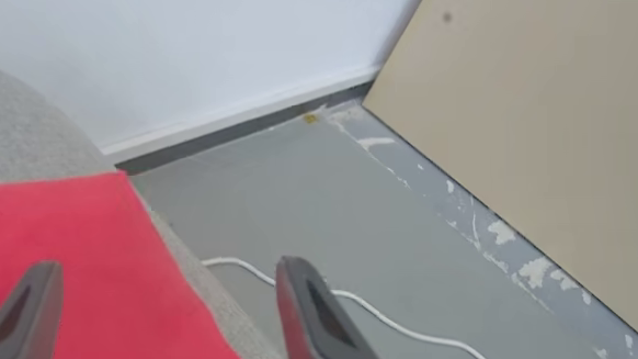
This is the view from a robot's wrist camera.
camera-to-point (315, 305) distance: 9.6 cm
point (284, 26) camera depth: 77.5 cm
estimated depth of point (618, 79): 90.2 cm
